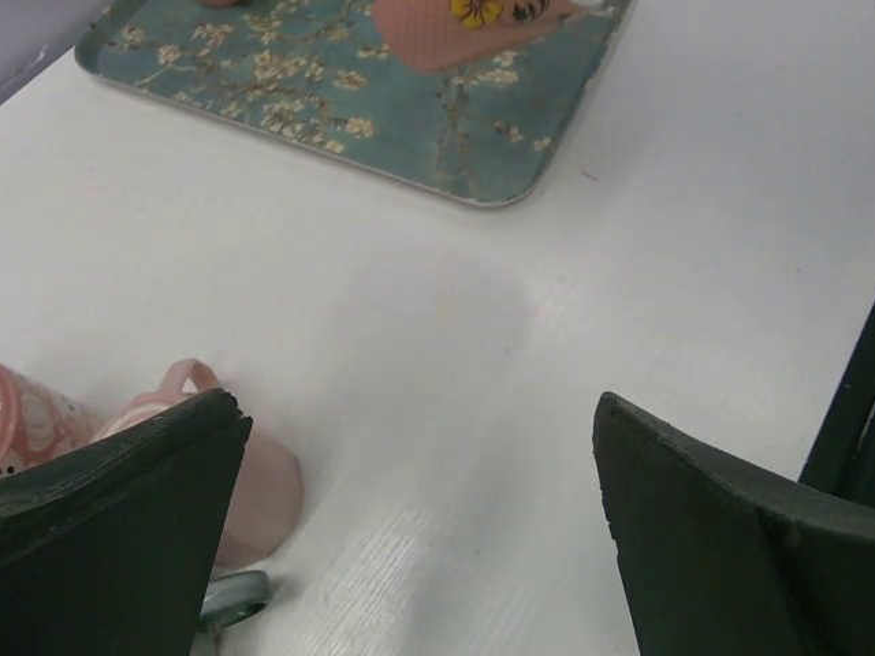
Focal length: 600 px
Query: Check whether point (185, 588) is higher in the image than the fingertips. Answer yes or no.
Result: No.
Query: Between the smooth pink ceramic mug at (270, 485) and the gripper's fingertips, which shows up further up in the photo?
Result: The gripper's fingertips.
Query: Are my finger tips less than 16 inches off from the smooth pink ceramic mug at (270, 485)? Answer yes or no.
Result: Yes.
